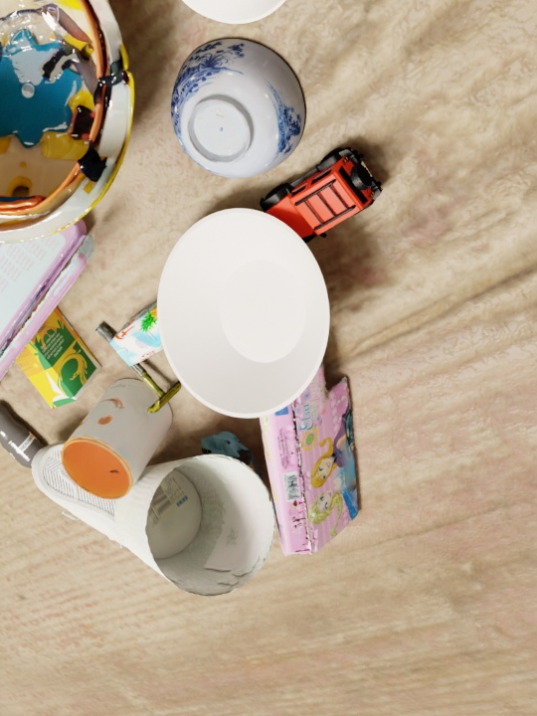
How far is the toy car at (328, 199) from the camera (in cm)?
72.3
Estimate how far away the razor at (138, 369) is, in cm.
94.0
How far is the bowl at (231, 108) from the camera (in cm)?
71.6
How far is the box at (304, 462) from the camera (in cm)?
87.3
